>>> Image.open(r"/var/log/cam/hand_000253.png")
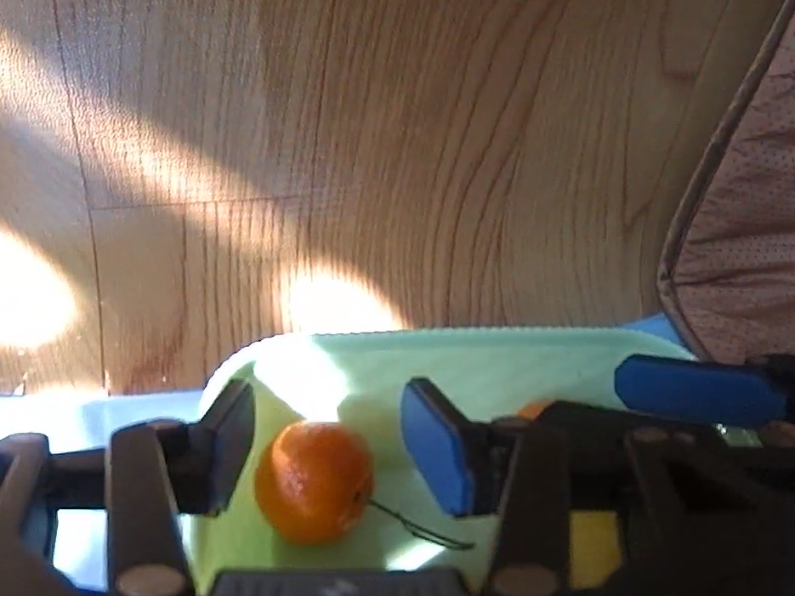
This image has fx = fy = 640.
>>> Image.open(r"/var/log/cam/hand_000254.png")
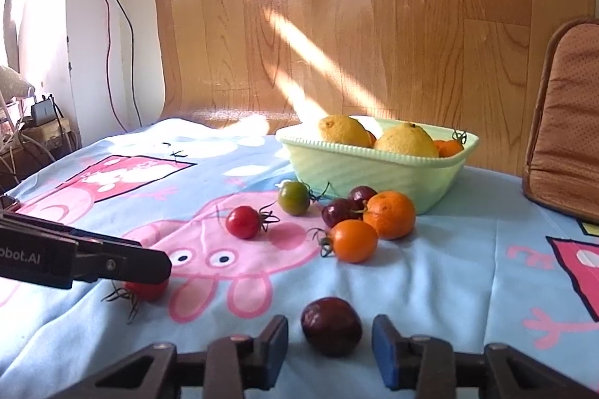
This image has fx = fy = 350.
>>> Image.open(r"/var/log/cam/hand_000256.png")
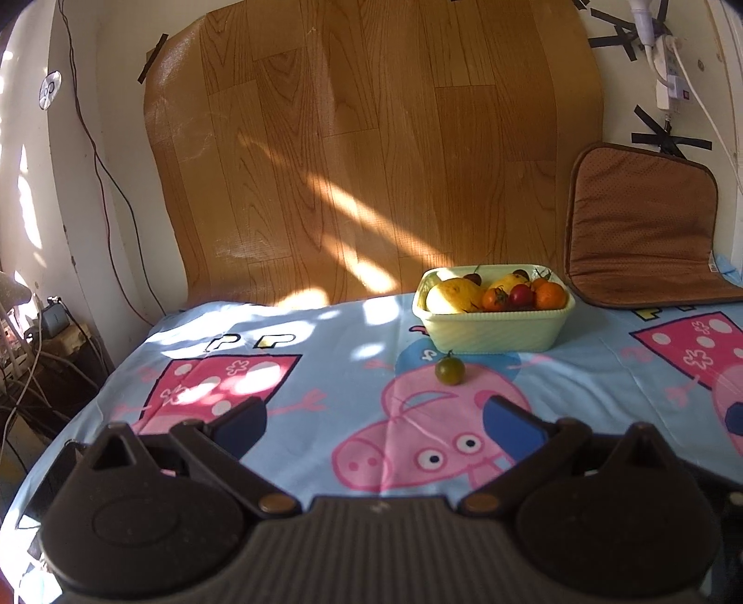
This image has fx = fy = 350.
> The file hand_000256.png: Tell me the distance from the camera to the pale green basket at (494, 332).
The camera is separated from the pale green basket at (494, 332) by 33.2 cm.
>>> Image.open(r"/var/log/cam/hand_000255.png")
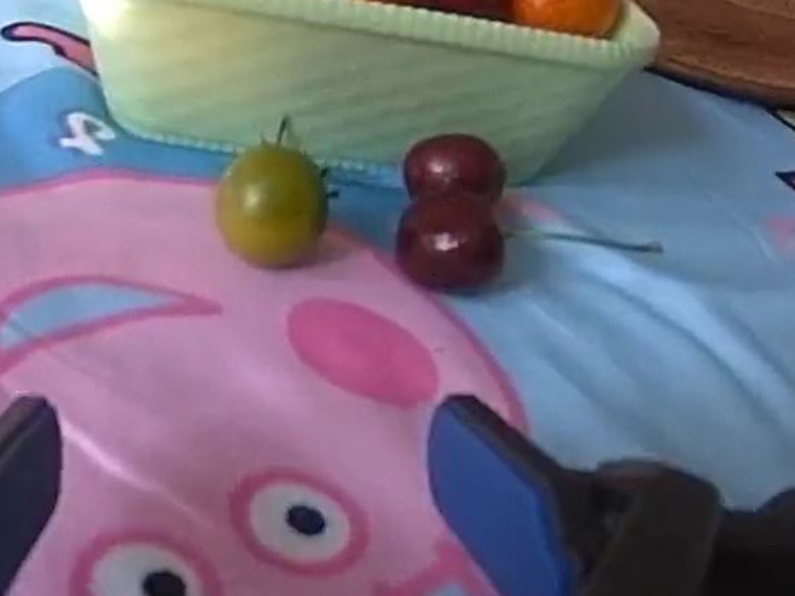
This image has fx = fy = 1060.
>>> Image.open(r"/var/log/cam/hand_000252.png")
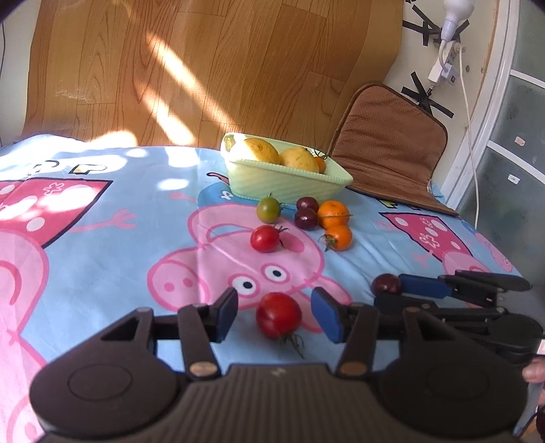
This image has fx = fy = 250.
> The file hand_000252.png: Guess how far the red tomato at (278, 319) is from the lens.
In camera coordinates, the red tomato at (278, 319) has a depth of 14.5 cm.
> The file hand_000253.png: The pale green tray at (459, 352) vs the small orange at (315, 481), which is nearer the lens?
Out of the pale green tray at (459, 352) and the small orange at (315, 481), closest to the camera is the small orange.
